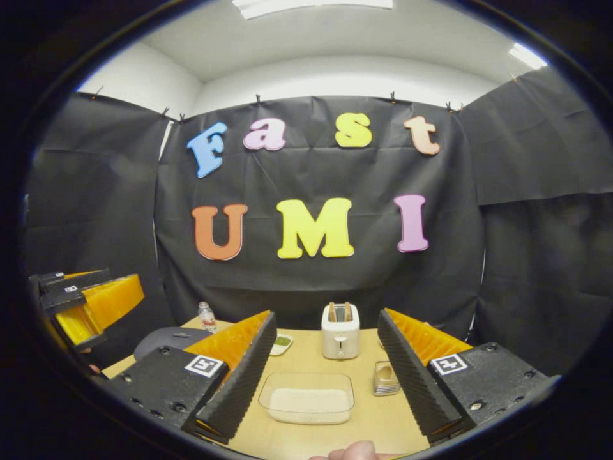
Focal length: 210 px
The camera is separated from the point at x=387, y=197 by 97.5 centimetres.
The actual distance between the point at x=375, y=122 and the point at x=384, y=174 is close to 39.7 centimetres.
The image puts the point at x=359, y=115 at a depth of 101.9 centimetres.
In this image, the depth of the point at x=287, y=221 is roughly 100.6 centimetres.
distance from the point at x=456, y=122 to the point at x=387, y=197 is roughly 89.2 centimetres
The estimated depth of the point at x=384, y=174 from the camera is 98.0 centimetres.
